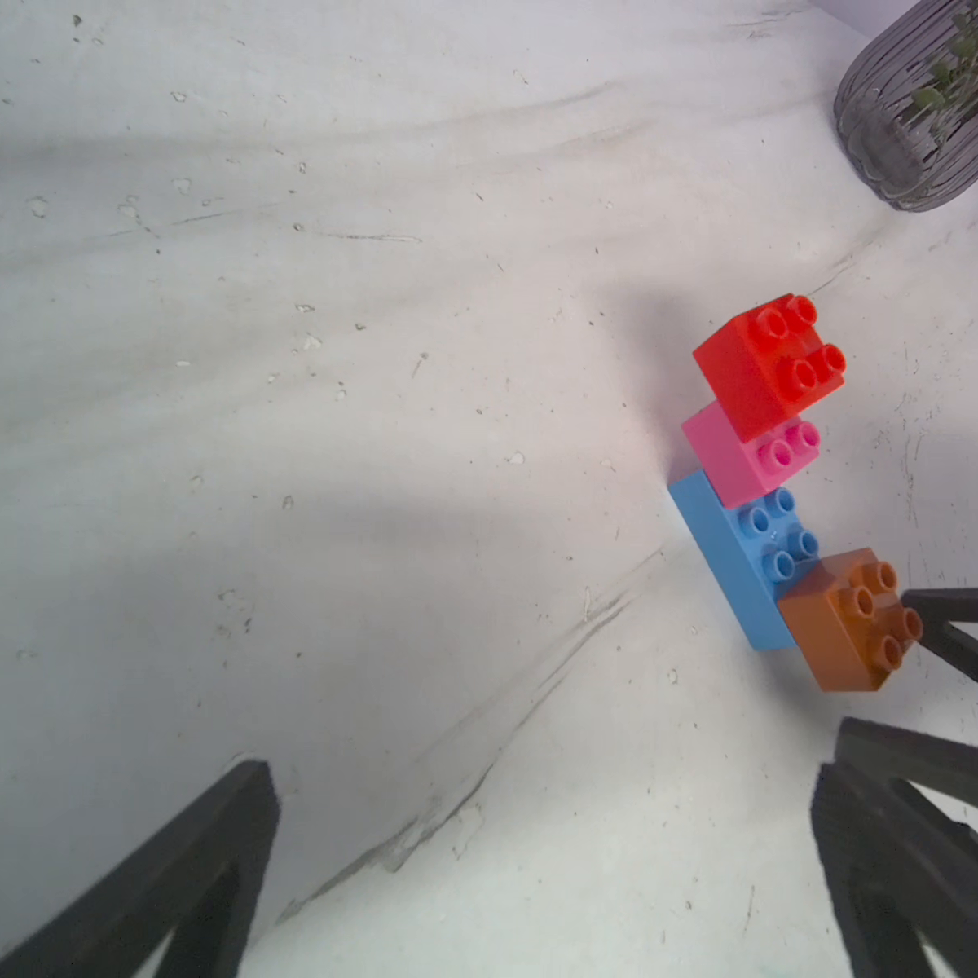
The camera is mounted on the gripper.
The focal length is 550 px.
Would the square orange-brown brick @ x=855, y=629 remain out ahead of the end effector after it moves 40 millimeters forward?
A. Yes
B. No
A.
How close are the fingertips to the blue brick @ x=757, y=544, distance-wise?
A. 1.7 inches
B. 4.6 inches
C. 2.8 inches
B.
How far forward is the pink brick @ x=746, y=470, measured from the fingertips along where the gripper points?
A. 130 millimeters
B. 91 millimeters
B.
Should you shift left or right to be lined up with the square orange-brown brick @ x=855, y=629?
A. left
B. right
B.
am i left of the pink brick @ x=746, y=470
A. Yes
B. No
A.
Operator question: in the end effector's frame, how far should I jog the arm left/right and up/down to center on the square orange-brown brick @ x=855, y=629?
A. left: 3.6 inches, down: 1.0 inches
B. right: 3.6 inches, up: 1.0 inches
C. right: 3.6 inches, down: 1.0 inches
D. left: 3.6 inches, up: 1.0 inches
C.
